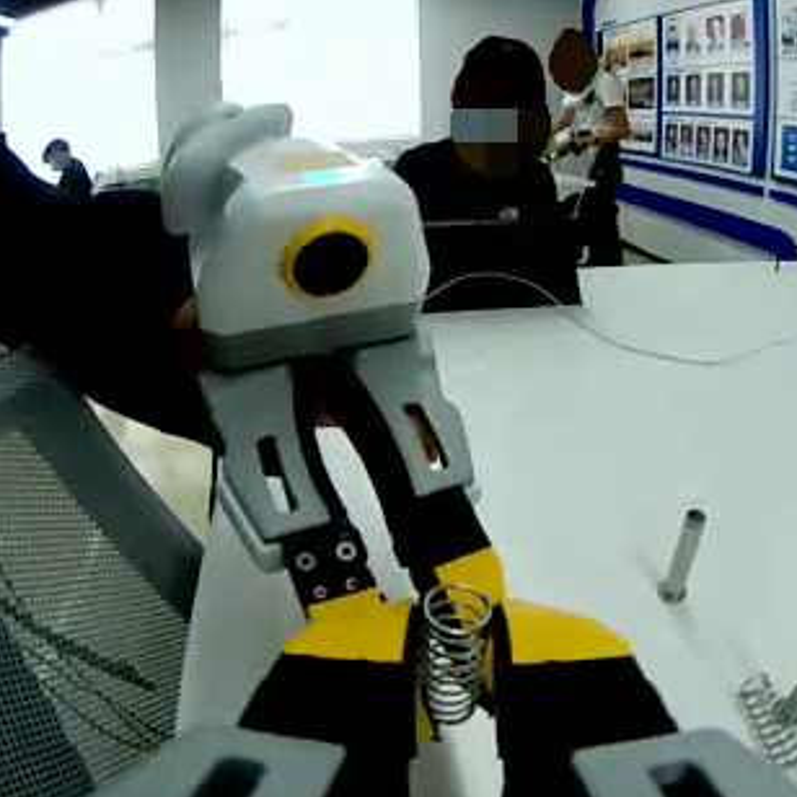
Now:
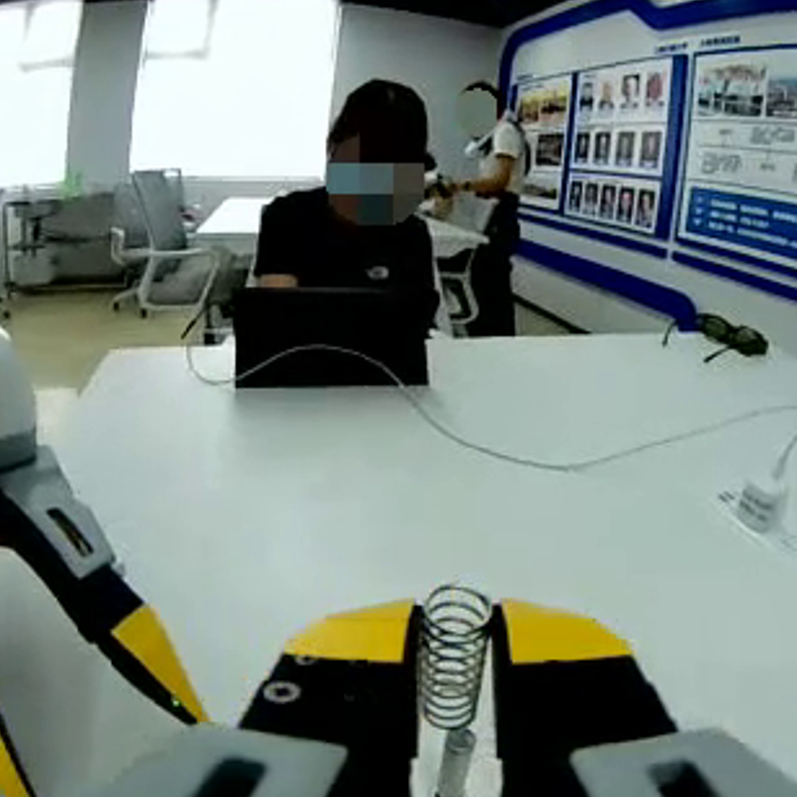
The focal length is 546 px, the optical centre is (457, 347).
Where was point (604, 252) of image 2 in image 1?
[703, 192]
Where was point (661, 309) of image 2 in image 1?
[762, 246]
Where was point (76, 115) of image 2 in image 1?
[163, 95]
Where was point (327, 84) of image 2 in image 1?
[413, 43]
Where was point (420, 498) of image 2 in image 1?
[600, 387]
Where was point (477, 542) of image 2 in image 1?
[654, 416]
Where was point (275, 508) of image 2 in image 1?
[481, 400]
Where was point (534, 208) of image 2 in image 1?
[632, 152]
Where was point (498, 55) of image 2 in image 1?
[579, 3]
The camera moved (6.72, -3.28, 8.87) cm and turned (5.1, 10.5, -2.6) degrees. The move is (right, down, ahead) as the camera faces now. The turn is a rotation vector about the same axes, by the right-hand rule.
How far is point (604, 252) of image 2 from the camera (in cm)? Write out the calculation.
Same point in image 1: (703, 192)
Lens distortion: too large to triangulate
Depth by eye ≈ 332.2 cm
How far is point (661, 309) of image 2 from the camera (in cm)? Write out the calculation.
Same point in image 1: (762, 246)
Lens distortion: too large to triangulate
Depth by eye ≈ 289.5 cm
